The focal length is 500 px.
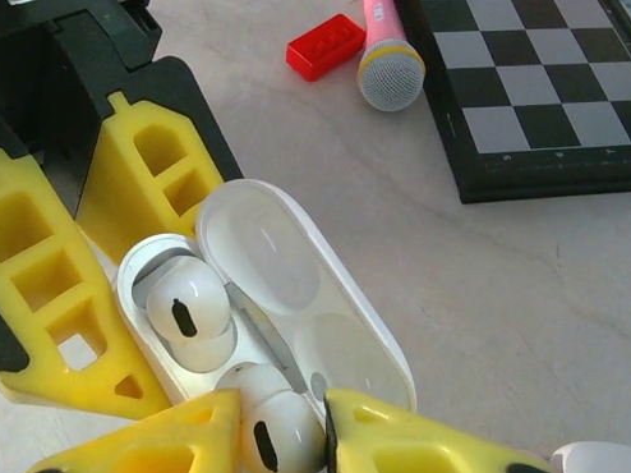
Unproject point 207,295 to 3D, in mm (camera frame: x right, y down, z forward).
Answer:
(-20, 11, 90)

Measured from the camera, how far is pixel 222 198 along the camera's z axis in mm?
98

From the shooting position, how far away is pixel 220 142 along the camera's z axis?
0.375 feet

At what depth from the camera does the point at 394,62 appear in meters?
0.38

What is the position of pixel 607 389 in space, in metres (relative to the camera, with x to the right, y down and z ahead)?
(0.186, 0.097, 0.336)

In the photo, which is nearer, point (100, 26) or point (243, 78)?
point (100, 26)

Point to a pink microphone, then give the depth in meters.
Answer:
[387, 46], 0.383 meters

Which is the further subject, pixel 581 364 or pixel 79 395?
pixel 581 364

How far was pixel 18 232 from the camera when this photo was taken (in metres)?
0.09

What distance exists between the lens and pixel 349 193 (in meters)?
0.38

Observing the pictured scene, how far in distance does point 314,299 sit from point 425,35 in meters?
0.38

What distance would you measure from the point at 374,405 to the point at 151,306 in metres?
0.04

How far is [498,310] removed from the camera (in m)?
0.35

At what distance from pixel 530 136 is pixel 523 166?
1.18 inches

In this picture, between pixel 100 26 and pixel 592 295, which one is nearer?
pixel 100 26

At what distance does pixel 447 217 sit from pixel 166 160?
298mm

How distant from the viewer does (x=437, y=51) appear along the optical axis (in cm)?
40.4

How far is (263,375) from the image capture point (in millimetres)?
93
